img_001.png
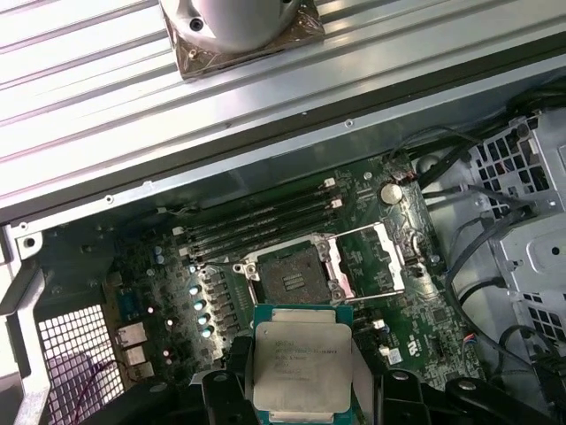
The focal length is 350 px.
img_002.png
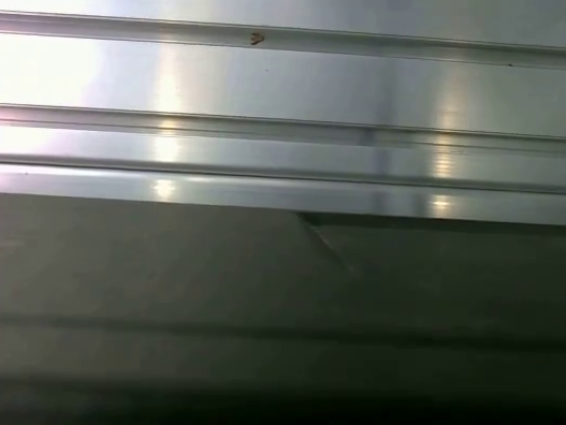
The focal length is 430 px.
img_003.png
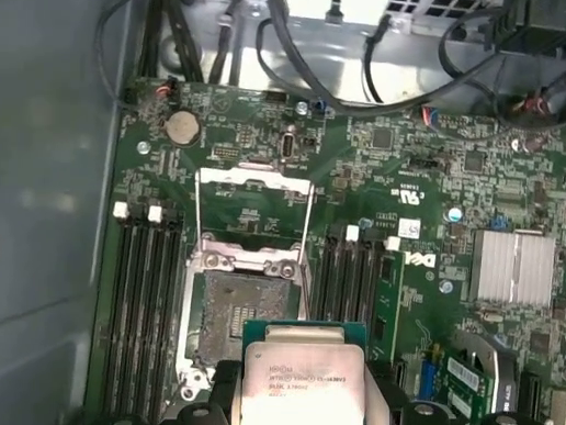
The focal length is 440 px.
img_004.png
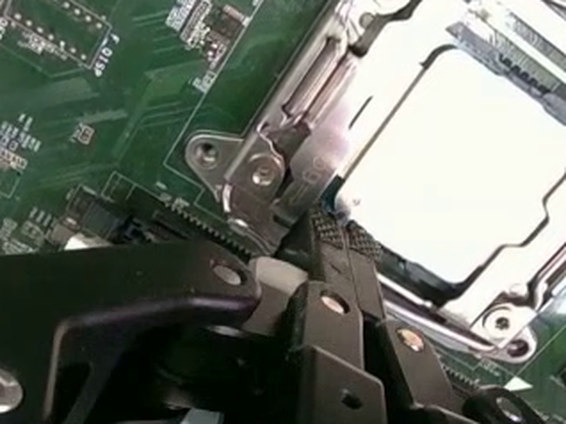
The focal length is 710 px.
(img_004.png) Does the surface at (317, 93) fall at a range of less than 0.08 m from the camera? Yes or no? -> no
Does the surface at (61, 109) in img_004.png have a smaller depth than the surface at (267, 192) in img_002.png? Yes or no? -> yes
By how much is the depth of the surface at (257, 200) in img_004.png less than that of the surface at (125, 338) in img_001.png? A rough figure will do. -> 0.14 m
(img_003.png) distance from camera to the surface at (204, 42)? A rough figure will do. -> 0.29 m
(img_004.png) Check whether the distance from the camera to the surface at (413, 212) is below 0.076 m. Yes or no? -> no
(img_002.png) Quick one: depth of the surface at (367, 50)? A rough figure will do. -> 0.19 m
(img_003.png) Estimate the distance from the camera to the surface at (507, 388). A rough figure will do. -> 0.20 m
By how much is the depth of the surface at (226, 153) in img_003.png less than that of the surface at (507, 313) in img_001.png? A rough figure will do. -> 0.07 m
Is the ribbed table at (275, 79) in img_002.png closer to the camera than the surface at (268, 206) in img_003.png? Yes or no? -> yes
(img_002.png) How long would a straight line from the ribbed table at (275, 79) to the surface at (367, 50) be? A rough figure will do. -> 0.04 m
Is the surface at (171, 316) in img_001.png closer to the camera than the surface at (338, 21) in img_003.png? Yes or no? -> no
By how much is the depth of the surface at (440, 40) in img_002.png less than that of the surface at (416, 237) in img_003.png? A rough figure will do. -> 0.08 m
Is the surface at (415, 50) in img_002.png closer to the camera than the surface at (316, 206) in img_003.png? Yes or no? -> yes
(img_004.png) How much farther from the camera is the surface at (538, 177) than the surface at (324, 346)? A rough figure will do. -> 0.05 m
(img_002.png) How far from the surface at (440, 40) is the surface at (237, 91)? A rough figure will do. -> 0.09 m
